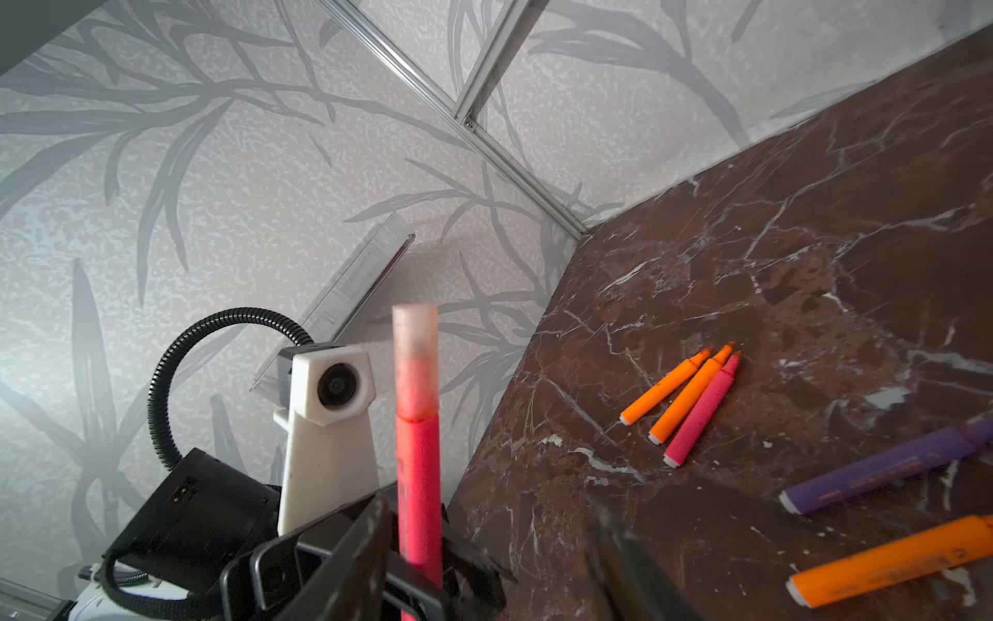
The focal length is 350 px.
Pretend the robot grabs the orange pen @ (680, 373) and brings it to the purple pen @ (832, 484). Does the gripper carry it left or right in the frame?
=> right
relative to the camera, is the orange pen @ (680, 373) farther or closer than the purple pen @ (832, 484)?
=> farther
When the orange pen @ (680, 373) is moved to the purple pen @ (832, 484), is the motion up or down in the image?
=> down
